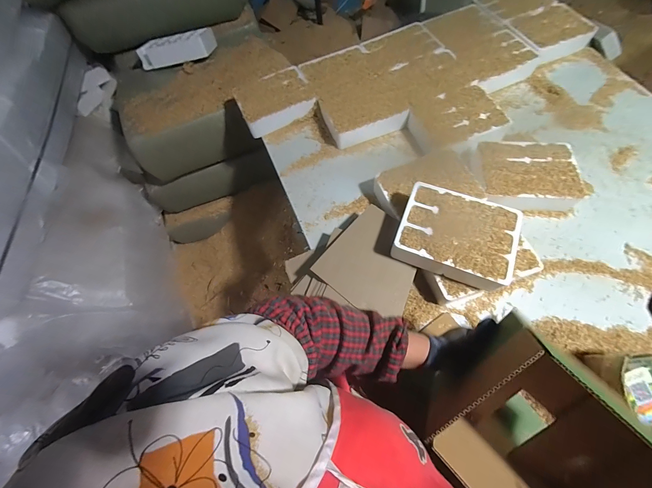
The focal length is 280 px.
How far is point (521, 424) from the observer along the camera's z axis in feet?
1.895

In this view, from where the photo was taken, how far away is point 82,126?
126.0 centimetres

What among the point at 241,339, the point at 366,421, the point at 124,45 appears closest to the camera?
the point at 241,339

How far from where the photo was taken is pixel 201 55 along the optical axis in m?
1.209

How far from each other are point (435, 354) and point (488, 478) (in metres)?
0.199

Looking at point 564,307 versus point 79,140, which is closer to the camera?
point 564,307

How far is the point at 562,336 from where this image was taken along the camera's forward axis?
0.638 metres

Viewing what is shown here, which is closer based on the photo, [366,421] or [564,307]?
[366,421]

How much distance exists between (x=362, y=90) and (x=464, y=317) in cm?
76.3

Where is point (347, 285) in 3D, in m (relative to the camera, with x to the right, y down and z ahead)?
(0.049, 0.096, 0.658)

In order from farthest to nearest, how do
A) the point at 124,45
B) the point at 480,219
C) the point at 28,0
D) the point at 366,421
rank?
the point at 124,45, the point at 28,0, the point at 480,219, the point at 366,421

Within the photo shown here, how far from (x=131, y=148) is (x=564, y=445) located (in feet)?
4.942

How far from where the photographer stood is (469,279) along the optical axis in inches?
24.84

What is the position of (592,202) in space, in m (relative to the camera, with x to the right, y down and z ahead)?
(0.756, -0.119, 0.796)

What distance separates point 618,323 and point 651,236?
11.40 inches

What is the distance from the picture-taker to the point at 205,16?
4.425ft

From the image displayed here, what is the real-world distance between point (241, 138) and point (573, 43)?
4.116 feet

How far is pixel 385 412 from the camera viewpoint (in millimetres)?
308

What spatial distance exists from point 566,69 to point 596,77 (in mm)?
97

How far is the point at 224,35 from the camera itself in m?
1.331

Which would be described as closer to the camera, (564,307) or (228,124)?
(564,307)

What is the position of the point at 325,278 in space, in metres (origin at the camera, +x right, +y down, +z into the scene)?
(0.000, 0.082, 0.665)

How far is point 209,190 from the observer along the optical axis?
141.9cm
